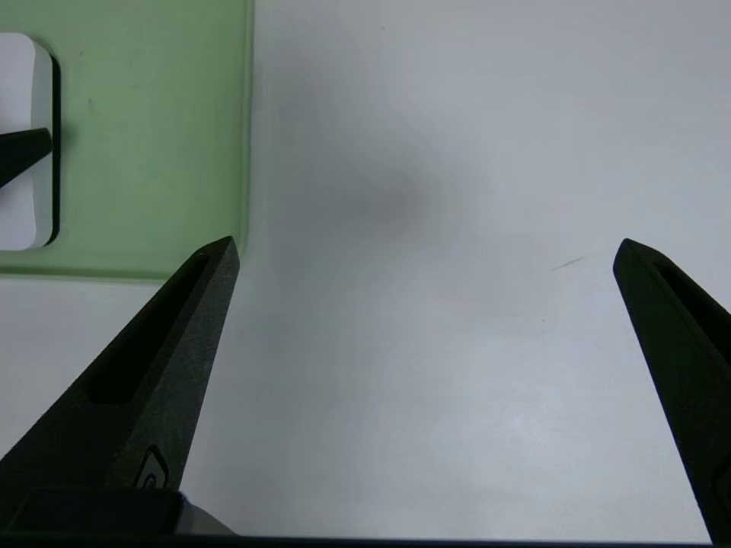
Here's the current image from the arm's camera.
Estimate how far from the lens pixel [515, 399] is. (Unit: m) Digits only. 0.299
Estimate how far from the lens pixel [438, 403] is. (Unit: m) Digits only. 0.304
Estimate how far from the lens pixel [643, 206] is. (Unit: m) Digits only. 0.289
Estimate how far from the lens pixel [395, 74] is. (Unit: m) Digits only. 0.302
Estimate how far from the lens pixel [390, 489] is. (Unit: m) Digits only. 0.309
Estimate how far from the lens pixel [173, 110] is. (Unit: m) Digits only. 0.316
